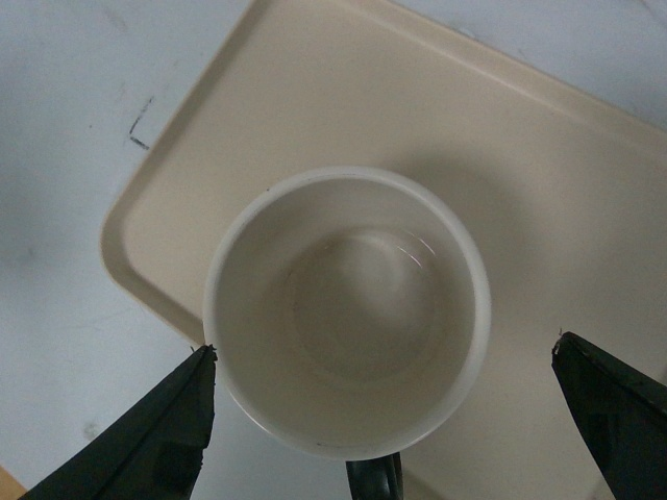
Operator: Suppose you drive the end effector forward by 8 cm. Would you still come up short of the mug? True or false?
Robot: True.
